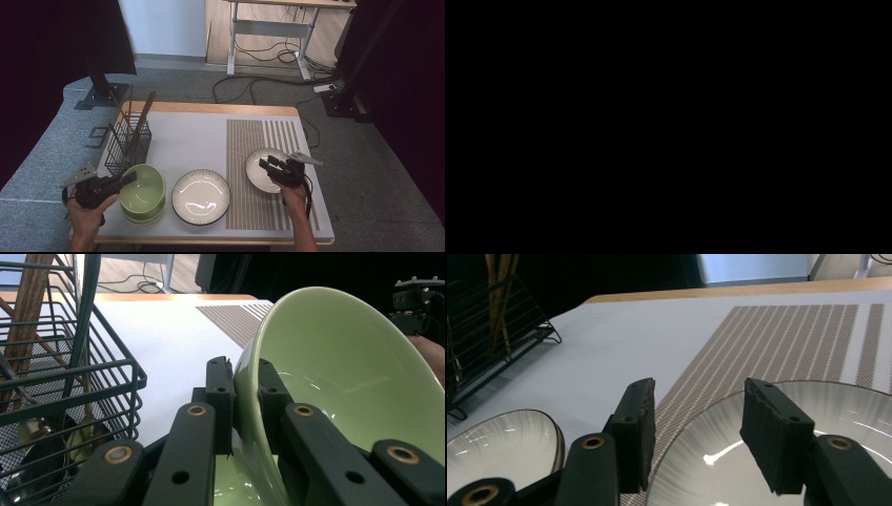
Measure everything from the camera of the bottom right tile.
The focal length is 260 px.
- distance camera pixel <804, 442>
- I'd estimate 6.9 centimeters.
- Using depth, how far is pixel <730, 414> from the white ribbed plate located at <876, 426>?
- Roughly 9.3 centimeters in a straight line.
- How much distance separates the camera from the white ribbed plate located at <876, 426>?
- The white ribbed plate located at <876, 426> sits about 15.9 centimeters away.
- What's the as-the-crow-flies distance from pixel <716, 476> to pixel <830, 416>?
- Approximately 9.0 centimeters.
- Is the gap between the camera and pixel <882, 430> smaller than 30 centimeters?
- yes
- How far is pixel <882, 430> from pixel <804, 442>?
- Roughly 13.1 centimeters.
